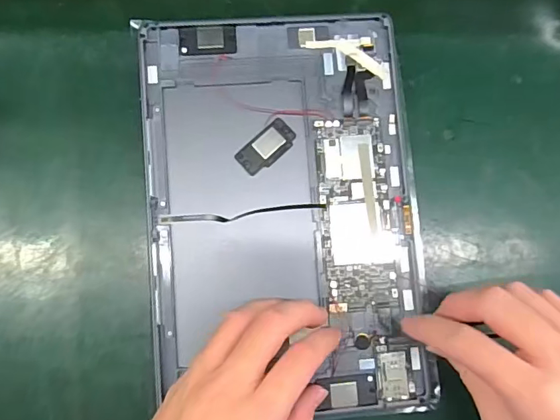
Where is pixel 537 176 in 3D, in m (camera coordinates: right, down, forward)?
(0.185, -0.024, 0.335)

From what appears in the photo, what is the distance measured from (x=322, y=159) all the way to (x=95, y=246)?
16.2 centimetres

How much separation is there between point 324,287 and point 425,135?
13.3 cm

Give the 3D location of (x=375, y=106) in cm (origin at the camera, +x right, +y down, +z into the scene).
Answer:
(6.3, -6.8, 31.3)

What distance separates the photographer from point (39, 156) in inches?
12.81

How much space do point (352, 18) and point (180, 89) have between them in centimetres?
12.6

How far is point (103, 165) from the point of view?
12.83 inches

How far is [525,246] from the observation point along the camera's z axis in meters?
0.333

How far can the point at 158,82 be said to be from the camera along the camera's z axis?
30.9 centimetres

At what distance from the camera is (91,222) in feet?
1.055

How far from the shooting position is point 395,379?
0.961 ft

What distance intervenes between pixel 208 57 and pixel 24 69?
12.7 centimetres

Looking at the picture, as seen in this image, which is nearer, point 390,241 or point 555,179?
point 390,241

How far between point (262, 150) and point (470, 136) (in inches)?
6.01

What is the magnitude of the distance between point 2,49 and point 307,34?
0.207 metres

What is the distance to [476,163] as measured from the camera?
336mm

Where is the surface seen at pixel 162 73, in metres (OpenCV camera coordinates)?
(-0.076, -0.089, 0.311)

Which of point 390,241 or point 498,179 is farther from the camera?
point 498,179

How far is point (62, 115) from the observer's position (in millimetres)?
326

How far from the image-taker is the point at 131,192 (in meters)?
0.323

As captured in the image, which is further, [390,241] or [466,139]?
[466,139]
